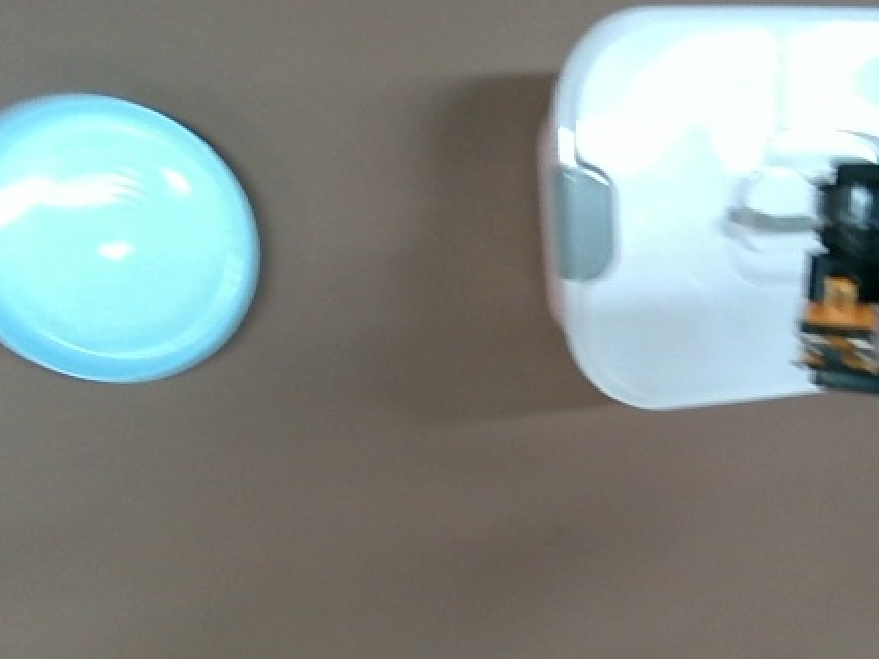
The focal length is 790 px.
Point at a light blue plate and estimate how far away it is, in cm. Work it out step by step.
Location: (98, 241)
Edges: (36, 360), (159, 114)
Span in the image = √((159 - 36)² + (360 - 114)²) = 275 px
True span ≈ 18.5 cm
Depth = focal length · true span / span in the image = 790 · 18.5 / 275 = 53.1 cm
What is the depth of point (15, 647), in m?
0.574
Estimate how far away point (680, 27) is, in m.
0.456
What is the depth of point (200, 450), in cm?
58.0
